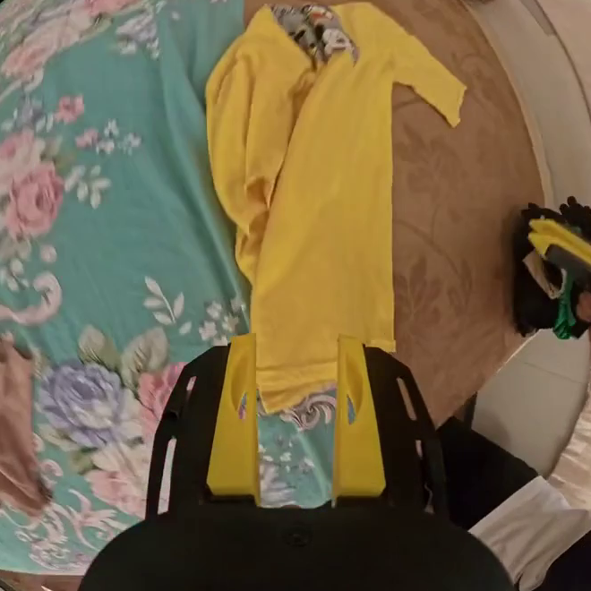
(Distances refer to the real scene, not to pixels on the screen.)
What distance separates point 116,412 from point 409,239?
0.53 metres

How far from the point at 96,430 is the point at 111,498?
138 mm

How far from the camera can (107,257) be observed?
25.4 cm

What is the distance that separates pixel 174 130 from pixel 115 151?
7.7 cm

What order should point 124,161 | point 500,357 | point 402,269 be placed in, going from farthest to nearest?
point 500,357
point 402,269
point 124,161

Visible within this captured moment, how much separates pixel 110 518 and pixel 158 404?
0.27 m

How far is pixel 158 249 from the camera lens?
27.8 cm

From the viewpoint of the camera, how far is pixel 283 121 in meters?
0.30

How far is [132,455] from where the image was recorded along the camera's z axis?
0.889ft

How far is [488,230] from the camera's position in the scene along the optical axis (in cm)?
51.2

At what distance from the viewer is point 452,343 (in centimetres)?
49.7

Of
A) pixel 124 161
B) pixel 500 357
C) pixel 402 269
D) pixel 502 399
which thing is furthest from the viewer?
pixel 502 399

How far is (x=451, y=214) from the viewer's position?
17.85 inches

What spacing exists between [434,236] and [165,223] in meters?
0.45

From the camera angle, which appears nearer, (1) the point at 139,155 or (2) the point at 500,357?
(1) the point at 139,155

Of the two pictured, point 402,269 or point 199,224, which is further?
point 402,269

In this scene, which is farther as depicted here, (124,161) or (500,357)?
(500,357)

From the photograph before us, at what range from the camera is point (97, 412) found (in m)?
0.25

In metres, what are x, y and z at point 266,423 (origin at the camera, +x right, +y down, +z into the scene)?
(-0.046, 0.191, 0.345)

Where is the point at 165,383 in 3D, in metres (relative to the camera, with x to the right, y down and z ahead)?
(-0.172, 0.109, 0.290)

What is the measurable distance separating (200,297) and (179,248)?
6.6 centimetres

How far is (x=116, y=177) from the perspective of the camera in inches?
9.77

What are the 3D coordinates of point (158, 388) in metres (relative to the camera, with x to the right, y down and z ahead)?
(-0.182, 0.114, 0.286)
